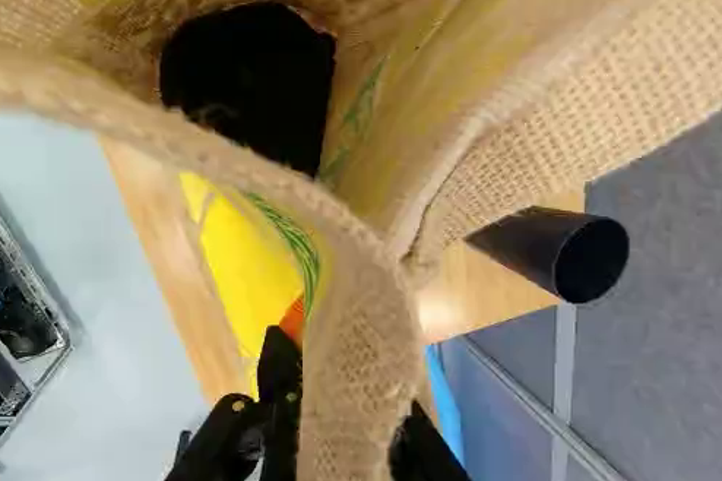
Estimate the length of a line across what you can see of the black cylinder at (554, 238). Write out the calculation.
Real size ≈ 7.6 cm
Edges: (530, 280), (569, 212)
Apparent size = √((569 − 530)² + (280 − 212)²) = 78 px
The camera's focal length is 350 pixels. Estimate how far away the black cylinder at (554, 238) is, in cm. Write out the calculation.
Depth = focal length × real size ÷ apparent size = 350 × 7.6 ÷ 78 = 34.1 cm
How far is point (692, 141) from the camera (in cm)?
39.7
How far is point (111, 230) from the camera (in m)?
1.052
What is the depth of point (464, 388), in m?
1.138
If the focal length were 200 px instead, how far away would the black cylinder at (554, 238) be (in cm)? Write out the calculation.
Depth = focal length × real size ÷ apparent size = 200 × 7.6 ÷ 78 = 19.5 cm
